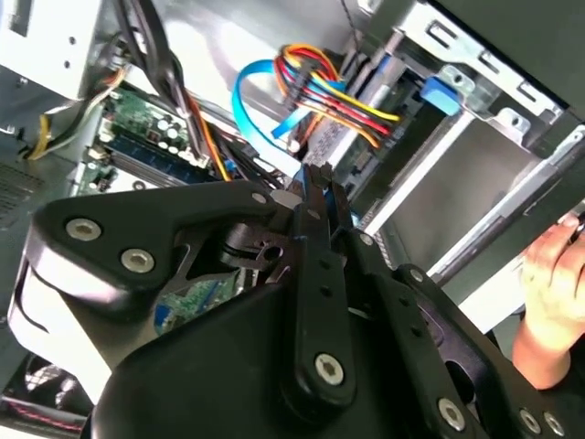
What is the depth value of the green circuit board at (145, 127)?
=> ~30.4 cm
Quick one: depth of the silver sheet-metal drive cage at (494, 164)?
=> ~21.6 cm
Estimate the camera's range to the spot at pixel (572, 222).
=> ~35.6 cm
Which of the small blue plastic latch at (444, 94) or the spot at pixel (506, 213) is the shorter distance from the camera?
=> the small blue plastic latch at (444, 94)
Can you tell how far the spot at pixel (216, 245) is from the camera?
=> ~10.7 cm
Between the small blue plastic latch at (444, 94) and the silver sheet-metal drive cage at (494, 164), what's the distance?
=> ~9.0 cm
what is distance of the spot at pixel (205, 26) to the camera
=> ~28.0 cm
